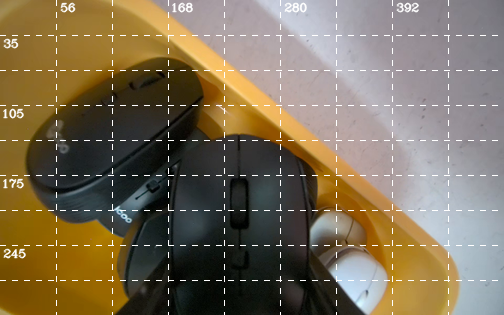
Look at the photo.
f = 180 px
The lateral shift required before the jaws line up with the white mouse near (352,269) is 0.069 m to the right.
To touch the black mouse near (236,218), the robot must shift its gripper 0.004 m to the left, 0.034 m up and 0.008 m back.
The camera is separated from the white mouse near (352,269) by 0.114 m.
